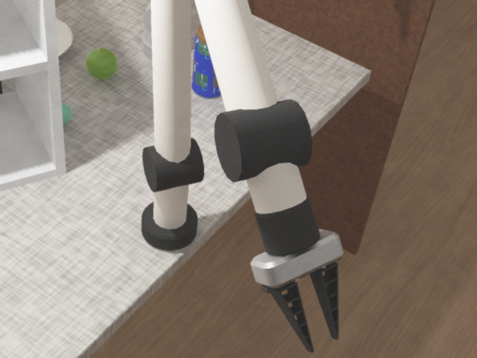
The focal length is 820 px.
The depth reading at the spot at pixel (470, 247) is two hundred sixty-one centimetres.
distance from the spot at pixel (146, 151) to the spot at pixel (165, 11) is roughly twenty-five centimetres
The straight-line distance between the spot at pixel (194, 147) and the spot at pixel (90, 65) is forty-six centimetres.
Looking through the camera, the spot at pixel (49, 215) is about one hundred forty centimetres away.
